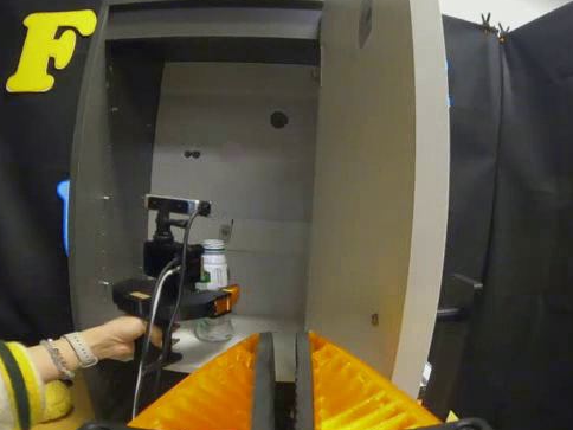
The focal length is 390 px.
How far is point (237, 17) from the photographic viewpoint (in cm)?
50.6

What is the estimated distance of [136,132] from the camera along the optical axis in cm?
66.3

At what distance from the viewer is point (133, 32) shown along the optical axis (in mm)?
490

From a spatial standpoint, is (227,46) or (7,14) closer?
(227,46)

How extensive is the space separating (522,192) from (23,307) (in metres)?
1.451

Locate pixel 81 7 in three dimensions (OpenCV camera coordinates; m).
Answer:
(-0.615, -0.664, 0.836)

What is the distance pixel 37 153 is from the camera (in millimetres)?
860

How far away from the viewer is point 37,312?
87.4 cm

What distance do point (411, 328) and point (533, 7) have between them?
6.016 ft

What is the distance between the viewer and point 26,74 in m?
0.832

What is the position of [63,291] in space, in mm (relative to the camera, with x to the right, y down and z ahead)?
(-597, 258, 886)

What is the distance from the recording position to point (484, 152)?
3.274ft

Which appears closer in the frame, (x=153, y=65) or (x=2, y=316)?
(x=153, y=65)

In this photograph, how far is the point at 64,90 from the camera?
0.858 meters

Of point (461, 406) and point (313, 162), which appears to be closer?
point (313, 162)

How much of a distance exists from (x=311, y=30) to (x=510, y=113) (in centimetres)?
79.7

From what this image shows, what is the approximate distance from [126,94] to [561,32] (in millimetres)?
1126
